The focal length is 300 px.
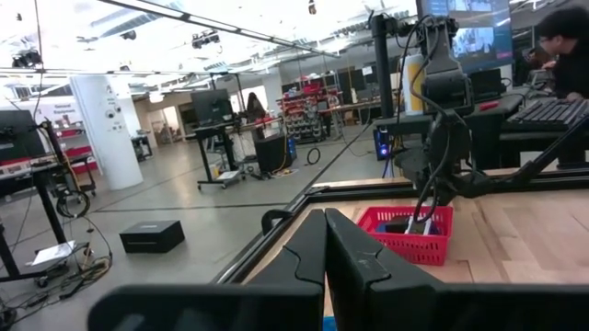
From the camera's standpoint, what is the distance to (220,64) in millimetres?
5567

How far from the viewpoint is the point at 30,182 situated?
8.955 ft

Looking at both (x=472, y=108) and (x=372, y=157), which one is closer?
(x=472, y=108)

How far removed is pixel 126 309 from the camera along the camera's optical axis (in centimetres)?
3.5

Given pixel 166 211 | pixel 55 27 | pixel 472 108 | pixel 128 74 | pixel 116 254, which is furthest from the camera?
pixel 128 74

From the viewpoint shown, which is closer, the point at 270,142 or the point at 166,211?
the point at 166,211

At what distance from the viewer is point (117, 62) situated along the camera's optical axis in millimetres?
5152

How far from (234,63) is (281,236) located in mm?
5484

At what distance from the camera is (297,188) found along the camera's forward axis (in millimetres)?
3707

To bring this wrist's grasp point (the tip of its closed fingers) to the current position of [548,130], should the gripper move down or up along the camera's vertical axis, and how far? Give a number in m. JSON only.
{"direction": "up", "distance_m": 0.126}

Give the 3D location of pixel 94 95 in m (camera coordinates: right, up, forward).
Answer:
(-3.340, 1.204, 4.857)

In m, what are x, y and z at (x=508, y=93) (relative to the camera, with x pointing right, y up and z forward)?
(0.815, 0.289, 1.135)

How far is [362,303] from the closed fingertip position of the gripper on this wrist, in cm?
4.8

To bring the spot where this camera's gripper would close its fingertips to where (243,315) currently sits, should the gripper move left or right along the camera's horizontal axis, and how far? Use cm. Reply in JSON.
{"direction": "left", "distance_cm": 1.7}

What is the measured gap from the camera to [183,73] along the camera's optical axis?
5490mm

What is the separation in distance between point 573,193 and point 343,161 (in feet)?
12.91

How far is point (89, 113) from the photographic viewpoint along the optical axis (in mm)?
4846

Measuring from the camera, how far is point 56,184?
3345 mm

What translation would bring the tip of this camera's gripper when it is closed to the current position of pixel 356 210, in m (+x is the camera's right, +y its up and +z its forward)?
(0.135, -0.083, 0.616)

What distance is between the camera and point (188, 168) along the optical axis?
576.7 centimetres

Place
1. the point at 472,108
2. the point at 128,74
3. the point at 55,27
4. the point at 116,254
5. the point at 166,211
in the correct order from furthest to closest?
the point at 128,74
the point at 55,27
the point at 166,211
the point at 116,254
the point at 472,108

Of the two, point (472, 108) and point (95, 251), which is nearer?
point (472, 108)

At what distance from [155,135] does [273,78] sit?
2.63m

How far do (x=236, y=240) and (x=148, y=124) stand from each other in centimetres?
426.7

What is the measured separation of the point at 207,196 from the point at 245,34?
285.6cm

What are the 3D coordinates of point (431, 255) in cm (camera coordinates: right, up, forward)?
(20.5, -13.3, 45.2)

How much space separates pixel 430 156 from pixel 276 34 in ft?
17.54
